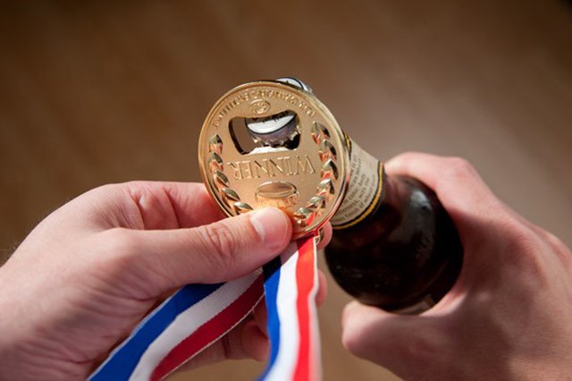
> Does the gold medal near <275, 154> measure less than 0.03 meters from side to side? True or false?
False.
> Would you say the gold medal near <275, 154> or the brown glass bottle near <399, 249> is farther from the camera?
brown glass bottle
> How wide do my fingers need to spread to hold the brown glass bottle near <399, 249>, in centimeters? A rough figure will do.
6
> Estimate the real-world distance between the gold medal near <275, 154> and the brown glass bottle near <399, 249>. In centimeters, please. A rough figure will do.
11
